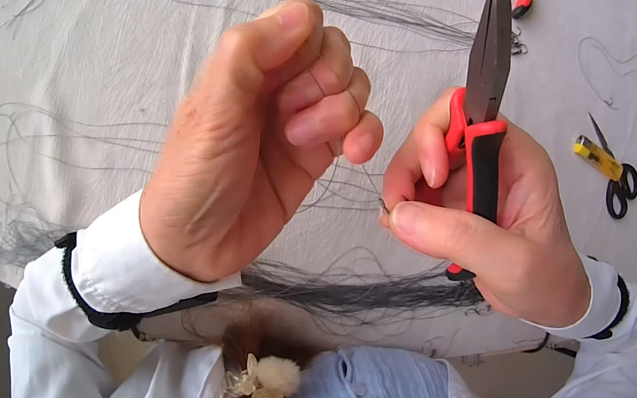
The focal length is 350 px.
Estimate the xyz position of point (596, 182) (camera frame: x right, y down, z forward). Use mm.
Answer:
(305, -9, 300)

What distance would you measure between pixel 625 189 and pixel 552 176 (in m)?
0.326

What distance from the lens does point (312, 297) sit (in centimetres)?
28.3

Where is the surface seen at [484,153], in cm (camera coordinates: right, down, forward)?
(5.6, -1.4, 10.9)

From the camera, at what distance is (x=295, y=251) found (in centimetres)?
27.7

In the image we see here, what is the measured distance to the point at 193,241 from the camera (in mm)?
119

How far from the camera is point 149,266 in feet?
0.411

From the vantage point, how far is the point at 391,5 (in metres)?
0.244

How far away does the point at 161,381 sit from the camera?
0.672 feet

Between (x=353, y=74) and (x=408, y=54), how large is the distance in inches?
6.18

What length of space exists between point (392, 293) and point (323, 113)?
0.701 feet

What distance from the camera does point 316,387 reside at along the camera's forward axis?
0.215 m

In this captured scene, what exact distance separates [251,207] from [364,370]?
6.42 inches

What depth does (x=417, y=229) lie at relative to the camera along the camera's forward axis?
12.4 centimetres

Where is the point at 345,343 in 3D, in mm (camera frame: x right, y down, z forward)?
(22, 129, 295)

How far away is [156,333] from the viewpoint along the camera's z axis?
11.18 inches

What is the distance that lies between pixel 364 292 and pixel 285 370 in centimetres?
11.2
